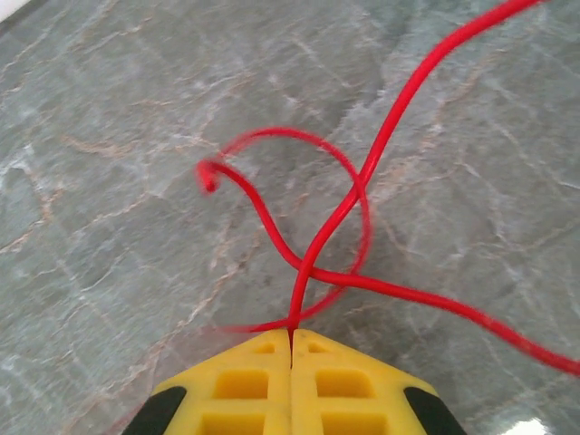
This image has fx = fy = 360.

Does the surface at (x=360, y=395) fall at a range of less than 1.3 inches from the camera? No.
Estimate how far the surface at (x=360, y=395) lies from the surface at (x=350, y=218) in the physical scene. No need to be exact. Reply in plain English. Best guess: 2 inches.
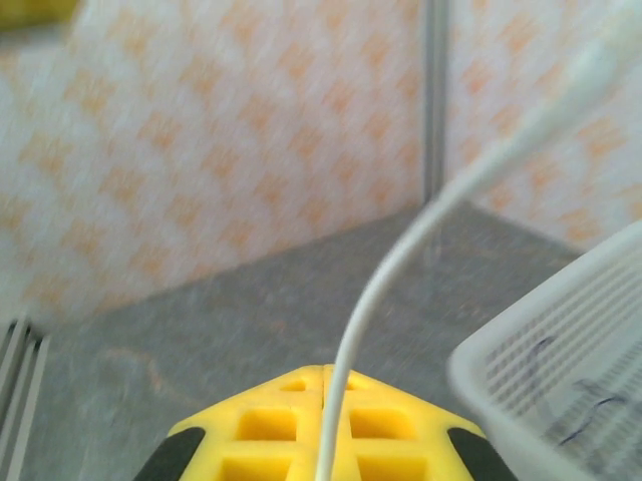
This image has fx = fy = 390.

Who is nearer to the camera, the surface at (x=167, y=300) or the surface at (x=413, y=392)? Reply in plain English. The surface at (x=413, y=392) sits closer.
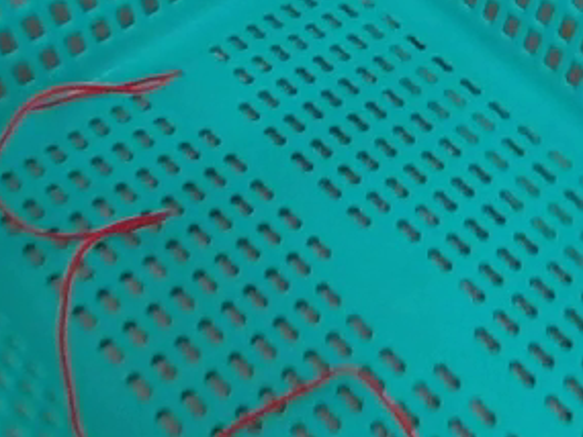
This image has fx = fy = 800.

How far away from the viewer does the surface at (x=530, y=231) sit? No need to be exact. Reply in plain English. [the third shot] The camera is 11 inches from the surface at (x=530, y=231).
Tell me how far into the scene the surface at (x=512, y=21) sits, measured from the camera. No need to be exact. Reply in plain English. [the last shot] Roughly 12 inches from the viewpoint.
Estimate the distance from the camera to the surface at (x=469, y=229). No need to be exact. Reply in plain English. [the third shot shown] Around 11 inches.
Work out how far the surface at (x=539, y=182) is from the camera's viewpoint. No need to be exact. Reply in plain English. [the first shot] It's 4 inches away.
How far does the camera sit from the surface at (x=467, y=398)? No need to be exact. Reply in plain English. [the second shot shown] The surface at (x=467, y=398) sits about 10 inches away.
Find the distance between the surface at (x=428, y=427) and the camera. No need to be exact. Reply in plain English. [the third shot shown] 9 inches or so.
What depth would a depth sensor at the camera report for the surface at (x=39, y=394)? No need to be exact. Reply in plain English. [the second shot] Looks like 17 inches.
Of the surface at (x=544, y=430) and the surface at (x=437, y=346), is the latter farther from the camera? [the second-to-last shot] Yes.
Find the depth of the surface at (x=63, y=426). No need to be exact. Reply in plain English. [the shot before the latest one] I'd say 15 inches.
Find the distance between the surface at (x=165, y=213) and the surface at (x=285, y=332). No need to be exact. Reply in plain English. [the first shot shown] That's roughly 2 inches.
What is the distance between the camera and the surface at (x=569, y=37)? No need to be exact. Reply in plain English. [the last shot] The depth is 11 inches.
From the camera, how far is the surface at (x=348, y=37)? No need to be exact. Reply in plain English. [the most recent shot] About 13 inches.
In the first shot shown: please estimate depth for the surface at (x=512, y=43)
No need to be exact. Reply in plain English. About 4 inches.
